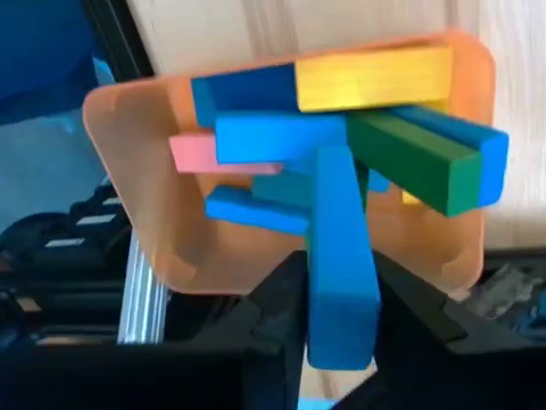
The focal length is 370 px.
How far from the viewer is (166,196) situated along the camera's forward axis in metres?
0.239

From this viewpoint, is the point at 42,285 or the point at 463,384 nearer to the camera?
the point at 463,384

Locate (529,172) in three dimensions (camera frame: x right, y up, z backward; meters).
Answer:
(0.151, 0.019, -0.204)

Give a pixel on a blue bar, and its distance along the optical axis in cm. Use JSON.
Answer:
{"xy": [339, 262], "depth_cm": 8.4}

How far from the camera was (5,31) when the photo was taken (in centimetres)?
55.8

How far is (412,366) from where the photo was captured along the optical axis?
72 millimetres

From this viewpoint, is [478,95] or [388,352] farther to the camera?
[478,95]

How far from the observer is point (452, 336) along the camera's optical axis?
2.25 inches

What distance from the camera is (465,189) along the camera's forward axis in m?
0.129

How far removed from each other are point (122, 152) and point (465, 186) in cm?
16.9

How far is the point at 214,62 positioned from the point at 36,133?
4.462 feet

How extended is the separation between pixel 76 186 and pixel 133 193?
4.424ft

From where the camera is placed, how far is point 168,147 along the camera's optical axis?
0.239 metres

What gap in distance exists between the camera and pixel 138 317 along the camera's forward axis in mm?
233

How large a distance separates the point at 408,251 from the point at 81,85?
60.1cm

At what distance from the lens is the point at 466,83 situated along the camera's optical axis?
0.151 metres

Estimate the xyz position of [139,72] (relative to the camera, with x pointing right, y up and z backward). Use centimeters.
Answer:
(-8.3, 8.3, -23.7)

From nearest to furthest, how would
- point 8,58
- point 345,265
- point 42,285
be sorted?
point 345,265 → point 42,285 → point 8,58
